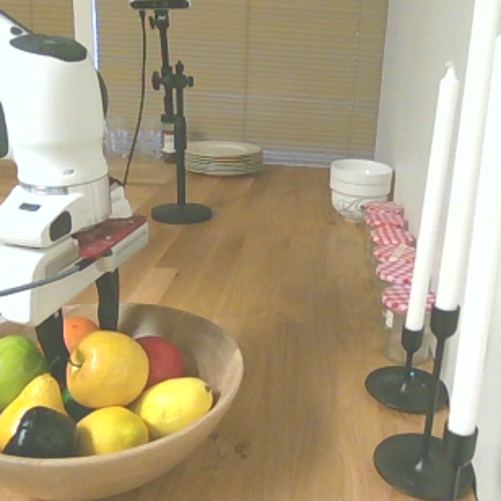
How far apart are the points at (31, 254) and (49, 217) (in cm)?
3.7
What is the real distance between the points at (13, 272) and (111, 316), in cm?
18.0
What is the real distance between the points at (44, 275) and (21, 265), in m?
0.033
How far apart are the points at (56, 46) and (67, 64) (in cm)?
2.0
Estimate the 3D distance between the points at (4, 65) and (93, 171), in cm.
12.2
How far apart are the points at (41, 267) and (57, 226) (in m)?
0.043
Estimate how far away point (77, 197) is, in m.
0.607
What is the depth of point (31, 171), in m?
0.600
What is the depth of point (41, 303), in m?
0.607
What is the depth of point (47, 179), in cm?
59.8
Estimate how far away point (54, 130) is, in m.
0.580
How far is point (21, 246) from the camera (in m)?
0.587
